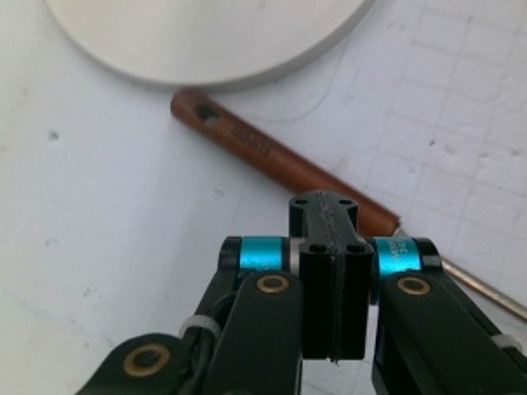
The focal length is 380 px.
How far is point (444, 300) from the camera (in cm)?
6.1
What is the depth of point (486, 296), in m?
0.17
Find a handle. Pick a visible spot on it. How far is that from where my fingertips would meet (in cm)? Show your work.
Where the fingertips would meet: at (315, 229), depth ~ 11.4 cm
Handle: at (280, 157), depth ~ 17.6 cm
Forward = object depth - fingertip depth = 17.6 - 11.4 = 6.2 cm
Right of the fingertips ~ -1.1 cm
Down from the fingertips ~ -2.9 cm
Total distance = sqrt(forward**2 + right**2 + down**2) = sqrt(6.2**2 + (-1.1)**2 + (-2.9)**2) = 6.9 cm
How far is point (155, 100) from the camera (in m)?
0.20
